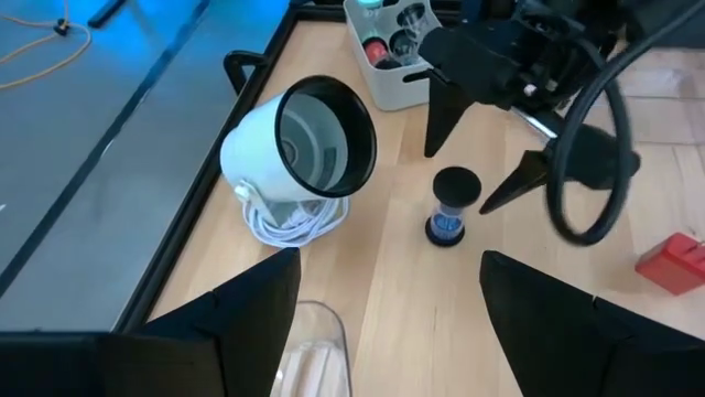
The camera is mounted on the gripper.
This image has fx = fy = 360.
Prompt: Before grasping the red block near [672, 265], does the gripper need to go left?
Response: no

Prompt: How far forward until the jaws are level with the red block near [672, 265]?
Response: 8.2 in

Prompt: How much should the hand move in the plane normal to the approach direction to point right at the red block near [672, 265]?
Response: 11.7 in right; 4.7 in down

